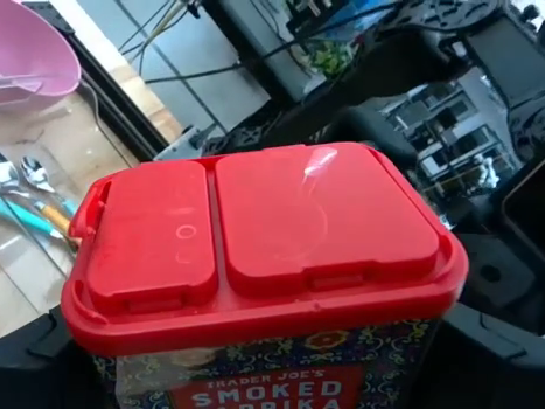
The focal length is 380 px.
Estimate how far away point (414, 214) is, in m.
0.064
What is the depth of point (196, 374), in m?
0.065
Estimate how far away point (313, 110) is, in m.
0.472
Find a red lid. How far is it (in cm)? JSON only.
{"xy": [284, 241], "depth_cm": 6.1}
